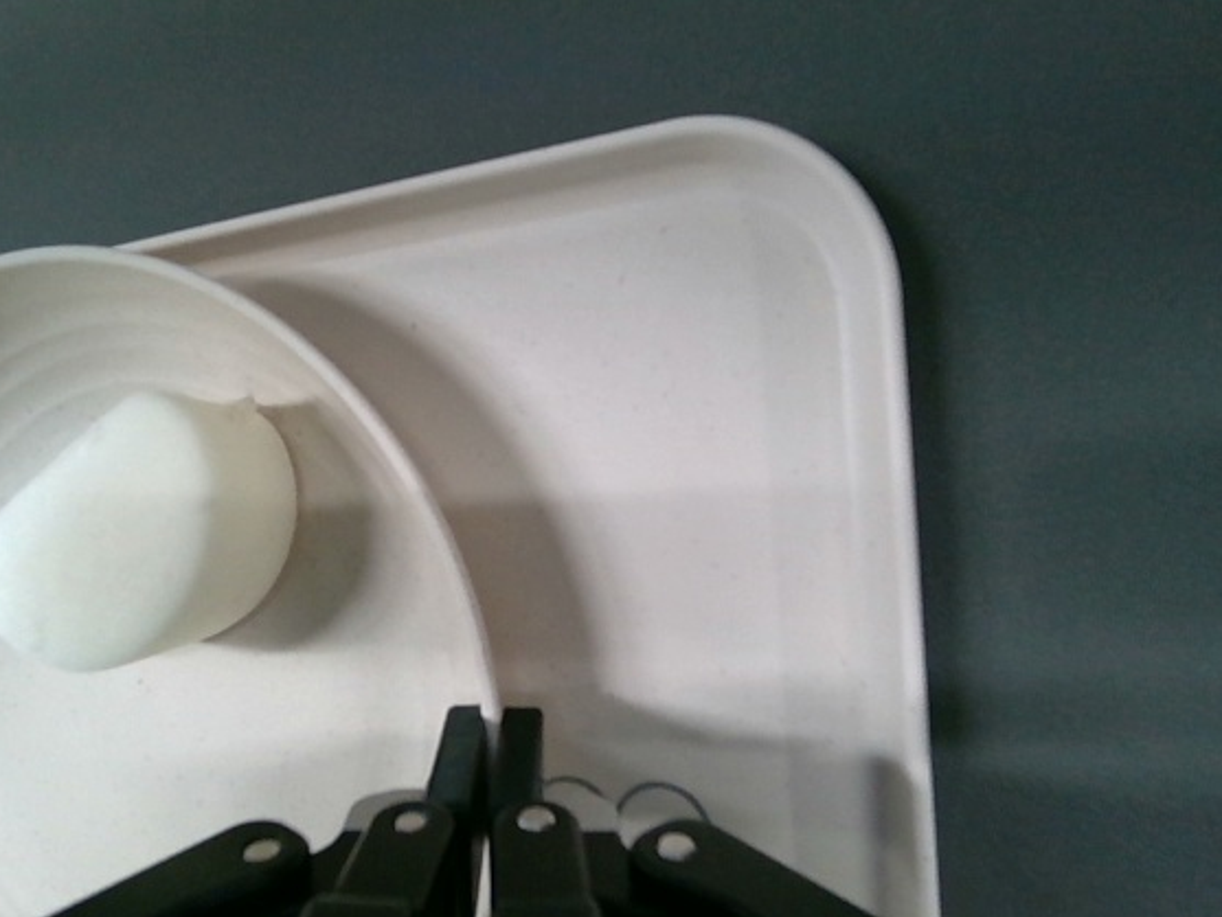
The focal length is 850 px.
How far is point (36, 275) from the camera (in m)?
0.172
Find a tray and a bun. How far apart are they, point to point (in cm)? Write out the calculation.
Tray: at (725, 490), depth ≈ 15.3 cm
Bun: at (132, 531), depth ≈ 15.1 cm
Gap in the image plane ≈ 10.6 cm
Depth gap = 15.3 - 15.1 = 0.2 cm
Total distance = sqrt(gap in the image plane^2 + depth gap^2) = sqrt(10.6^2 + 0.2^2) = 10.6 cm
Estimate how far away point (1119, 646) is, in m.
0.134
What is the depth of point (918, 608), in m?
0.142
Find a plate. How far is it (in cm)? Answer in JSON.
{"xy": [154, 841], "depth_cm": 20.2}
